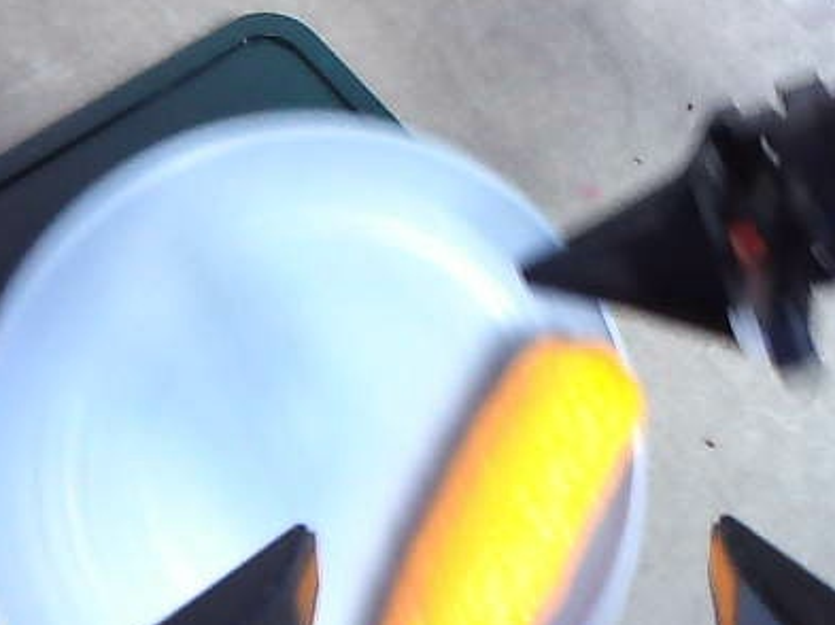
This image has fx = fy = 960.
The remaining forward travel before the fingers are even with the corn at x=502, y=549 is 15.8 centimetres.
Measured along the approach axis, the fingertips are short of the plate at x=207, y=421 by 17.7 centimetres.
In the camera picture, the jaws need to travel toward the corn at x=502, y=549 by going down.
In this image, the plate at x=207, y=421 sits on the gripper's left.
To be in line with the corn at x=502, y=549, the fingertips should slide 0.6 centimetres left.
